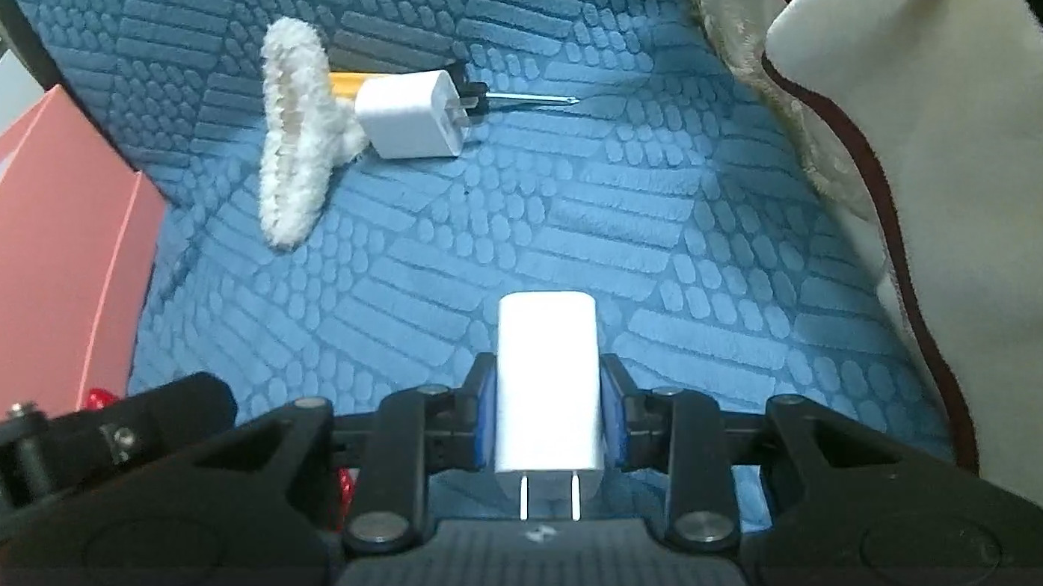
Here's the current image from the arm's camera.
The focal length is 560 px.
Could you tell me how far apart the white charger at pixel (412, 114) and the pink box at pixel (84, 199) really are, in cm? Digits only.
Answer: 23.7
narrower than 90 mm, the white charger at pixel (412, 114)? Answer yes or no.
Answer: yes
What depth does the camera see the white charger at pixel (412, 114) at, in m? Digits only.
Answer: 0.264
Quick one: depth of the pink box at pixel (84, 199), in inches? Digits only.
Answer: 10.7
